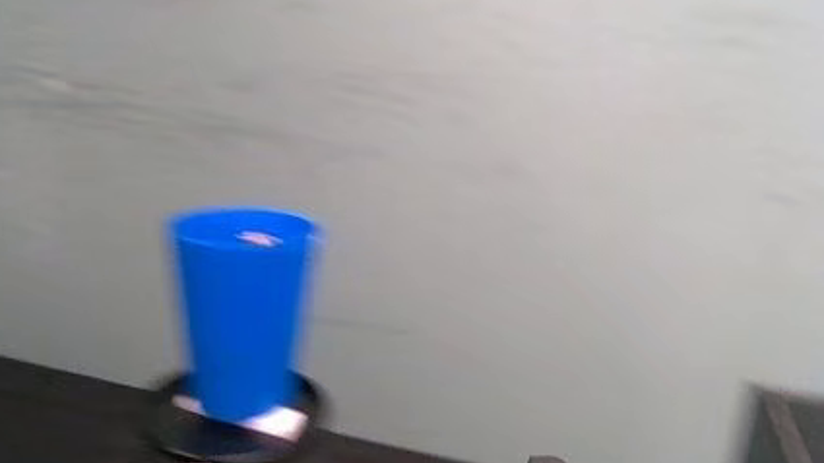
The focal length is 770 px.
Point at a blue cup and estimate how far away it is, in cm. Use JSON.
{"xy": [243, 256], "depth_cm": 29.4}
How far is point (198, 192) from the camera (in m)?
0.838
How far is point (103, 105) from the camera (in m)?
0.849
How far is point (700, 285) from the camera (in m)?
0.692
